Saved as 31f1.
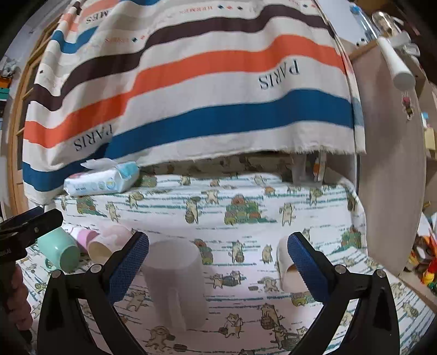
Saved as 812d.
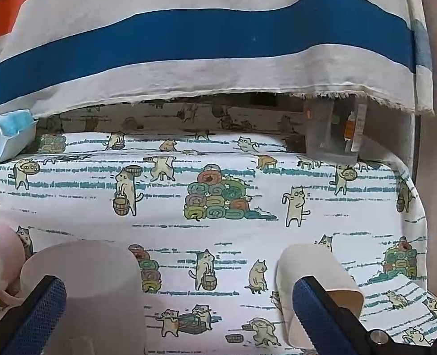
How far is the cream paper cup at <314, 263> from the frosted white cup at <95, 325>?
Roughly 21.0 centimetres
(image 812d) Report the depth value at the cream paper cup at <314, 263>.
Roughly 25.2 centimetres
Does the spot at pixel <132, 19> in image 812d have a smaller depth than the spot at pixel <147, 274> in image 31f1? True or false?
False
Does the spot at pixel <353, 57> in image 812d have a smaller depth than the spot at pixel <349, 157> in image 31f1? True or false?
True
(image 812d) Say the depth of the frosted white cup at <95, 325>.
Roughly 11.4 centimetres
